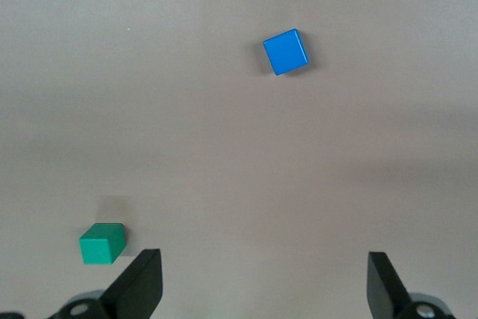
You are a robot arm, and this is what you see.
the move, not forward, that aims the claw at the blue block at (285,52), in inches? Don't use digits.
zero inches to the right; five inches up

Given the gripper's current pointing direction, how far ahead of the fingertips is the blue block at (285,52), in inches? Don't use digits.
thirteen inches

